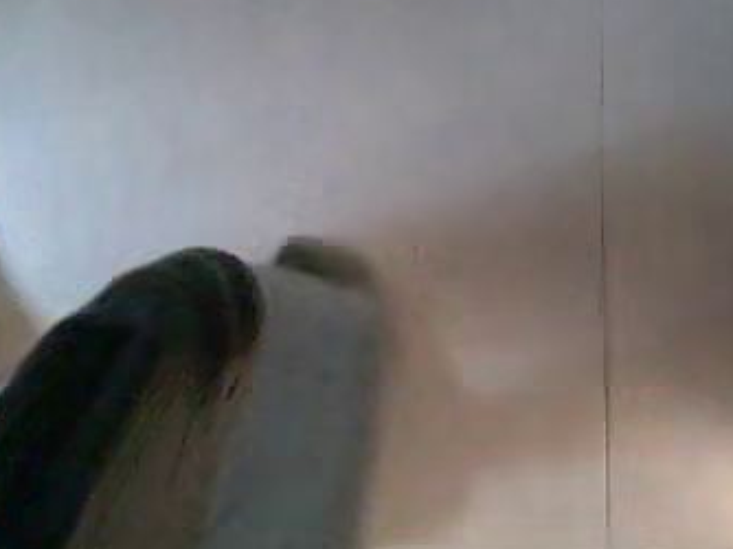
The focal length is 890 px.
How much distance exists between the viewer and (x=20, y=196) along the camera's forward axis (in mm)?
650

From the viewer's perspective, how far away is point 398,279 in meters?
0.646

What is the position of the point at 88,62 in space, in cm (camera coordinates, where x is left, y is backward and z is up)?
(19.5, -63.7, 15.1)

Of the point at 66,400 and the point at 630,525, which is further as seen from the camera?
the point at 630,525

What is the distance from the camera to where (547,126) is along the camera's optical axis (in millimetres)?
634

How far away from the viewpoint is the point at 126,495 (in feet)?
0.234

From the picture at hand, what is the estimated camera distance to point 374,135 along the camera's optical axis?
63.5cm

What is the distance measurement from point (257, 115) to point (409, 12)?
5.18 inches

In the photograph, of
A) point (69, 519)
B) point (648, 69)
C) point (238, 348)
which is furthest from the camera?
point (648, 69)

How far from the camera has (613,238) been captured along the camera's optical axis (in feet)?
2.114

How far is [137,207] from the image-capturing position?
0.644m

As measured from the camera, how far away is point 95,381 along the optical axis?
7.2 cm

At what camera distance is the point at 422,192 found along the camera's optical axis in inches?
25.15

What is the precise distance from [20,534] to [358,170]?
58.2 cm

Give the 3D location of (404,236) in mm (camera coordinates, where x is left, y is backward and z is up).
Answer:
(-29, -643, 29)

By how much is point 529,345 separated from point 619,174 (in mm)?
144

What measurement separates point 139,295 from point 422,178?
56.3 centimetres

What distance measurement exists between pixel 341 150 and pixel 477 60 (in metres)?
0.118

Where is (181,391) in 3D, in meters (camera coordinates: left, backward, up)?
(0.016, -0.081, -0.010)

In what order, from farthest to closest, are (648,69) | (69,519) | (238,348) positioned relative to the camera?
(648,69) > (238,348) > (69,519)

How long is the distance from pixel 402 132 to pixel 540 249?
13.3 cm

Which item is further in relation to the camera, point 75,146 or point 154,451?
point 75,146

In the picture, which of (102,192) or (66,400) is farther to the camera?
(102,192)
